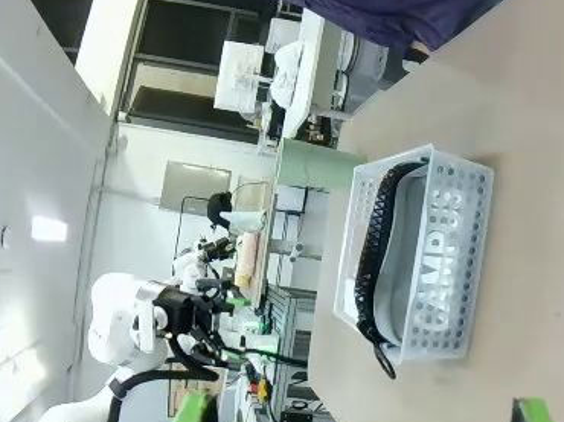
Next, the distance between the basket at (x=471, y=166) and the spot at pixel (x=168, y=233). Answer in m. 4.521 metres.
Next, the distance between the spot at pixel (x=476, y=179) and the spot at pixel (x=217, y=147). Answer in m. 4.417 metres.
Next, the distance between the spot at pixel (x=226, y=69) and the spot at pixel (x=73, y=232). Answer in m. 1.807 metres.
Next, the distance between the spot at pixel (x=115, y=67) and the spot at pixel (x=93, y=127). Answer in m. 0.547 metres.
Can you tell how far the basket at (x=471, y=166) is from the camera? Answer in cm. 53.1 centimetres.
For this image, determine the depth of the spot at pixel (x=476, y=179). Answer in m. 0.533 metres.
